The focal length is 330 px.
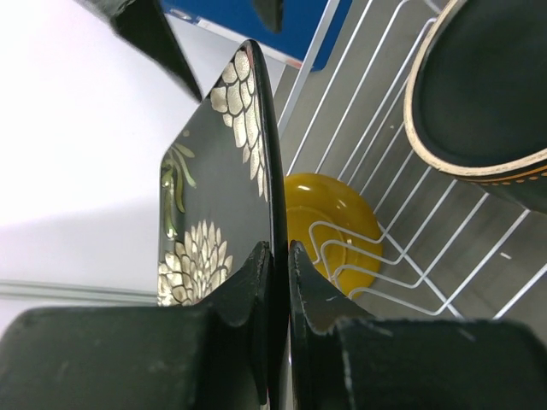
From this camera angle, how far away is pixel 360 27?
1.550 ft

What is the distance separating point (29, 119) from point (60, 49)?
145 millimetres

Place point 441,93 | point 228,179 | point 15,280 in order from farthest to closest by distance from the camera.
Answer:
point 15,280, point 228,179, point 441,93

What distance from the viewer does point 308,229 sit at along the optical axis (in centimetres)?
33.6

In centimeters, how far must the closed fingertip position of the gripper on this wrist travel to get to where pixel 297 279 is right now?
4.8

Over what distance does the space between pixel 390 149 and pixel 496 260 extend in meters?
0.17

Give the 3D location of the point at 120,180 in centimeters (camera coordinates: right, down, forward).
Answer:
(-34.2, -5.4, 72.1)

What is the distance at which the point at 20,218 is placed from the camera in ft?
2.30

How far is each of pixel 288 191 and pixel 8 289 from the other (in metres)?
0.77

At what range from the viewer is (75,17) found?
0.56m

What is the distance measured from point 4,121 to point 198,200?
1.922 ft

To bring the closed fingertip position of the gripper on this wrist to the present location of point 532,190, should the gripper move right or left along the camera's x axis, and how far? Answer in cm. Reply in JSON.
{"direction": "right", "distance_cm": 9.4}

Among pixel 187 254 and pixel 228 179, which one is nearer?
pixel 228 179

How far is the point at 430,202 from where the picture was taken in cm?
30.8

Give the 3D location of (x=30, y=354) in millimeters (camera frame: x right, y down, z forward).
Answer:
(-24, 14, 32)

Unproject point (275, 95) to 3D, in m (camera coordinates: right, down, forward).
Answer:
(-0.005, -0.239, 0.722)

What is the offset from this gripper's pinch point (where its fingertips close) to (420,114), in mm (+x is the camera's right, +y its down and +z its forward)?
(67, -63, 10)

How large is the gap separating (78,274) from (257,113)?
0.84 metres

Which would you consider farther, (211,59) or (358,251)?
(211,59)

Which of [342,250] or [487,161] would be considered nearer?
[487,161]

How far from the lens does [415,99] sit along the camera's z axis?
6.42 inches

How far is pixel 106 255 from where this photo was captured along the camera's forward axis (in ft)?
2.64

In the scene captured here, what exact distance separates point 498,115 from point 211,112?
154 mm

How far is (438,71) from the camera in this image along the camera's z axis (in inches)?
6.16

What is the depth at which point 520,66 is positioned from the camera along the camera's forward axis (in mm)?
127

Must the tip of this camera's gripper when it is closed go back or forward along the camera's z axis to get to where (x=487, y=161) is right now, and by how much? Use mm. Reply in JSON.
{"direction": "back", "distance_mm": 26}

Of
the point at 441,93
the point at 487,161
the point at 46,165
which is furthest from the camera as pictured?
the point at 46,165
